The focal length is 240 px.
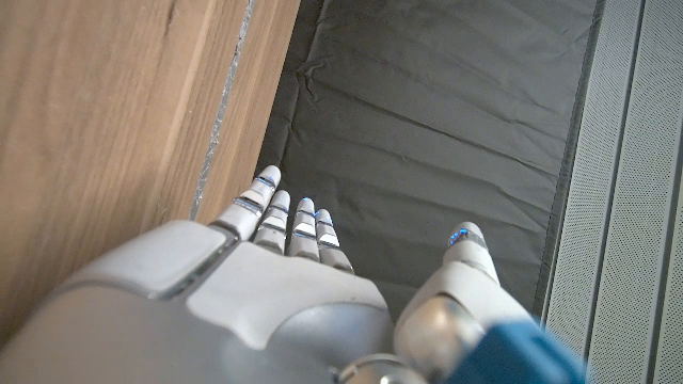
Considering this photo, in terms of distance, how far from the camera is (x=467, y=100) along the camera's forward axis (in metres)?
0.633

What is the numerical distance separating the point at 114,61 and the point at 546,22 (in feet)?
3.204

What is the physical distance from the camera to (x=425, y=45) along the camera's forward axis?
613 mm

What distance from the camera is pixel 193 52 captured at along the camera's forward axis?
198mm

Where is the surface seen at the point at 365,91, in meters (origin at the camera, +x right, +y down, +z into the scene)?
(0.049, -0.247, 0.582)

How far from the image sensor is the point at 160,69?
0.165 m

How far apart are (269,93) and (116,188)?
38.1cm

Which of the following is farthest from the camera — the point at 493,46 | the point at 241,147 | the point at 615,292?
the point at 615,292

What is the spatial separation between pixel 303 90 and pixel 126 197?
1.512ft

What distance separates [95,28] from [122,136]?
2.13 inches

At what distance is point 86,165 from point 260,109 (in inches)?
13.60

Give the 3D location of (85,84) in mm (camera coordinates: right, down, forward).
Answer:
(-127, -52, 117)

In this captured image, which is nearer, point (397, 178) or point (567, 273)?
point (397, 178)

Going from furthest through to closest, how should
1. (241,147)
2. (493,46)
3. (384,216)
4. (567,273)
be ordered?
(567,273) > (493,46) > (384,216) > (241,147)

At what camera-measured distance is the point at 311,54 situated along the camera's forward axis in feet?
1.839

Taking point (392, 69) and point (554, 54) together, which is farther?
point (554, 54)

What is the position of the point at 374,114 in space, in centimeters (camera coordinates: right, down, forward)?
(7.0, -19.5, 58.5)

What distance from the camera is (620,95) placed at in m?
1.228

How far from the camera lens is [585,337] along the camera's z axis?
1.117 m

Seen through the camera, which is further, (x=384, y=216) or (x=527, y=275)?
(x=527, y=275)

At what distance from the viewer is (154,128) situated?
0.572 feet

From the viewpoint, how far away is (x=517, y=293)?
0.648 metres

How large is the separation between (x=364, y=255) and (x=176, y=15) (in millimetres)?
498
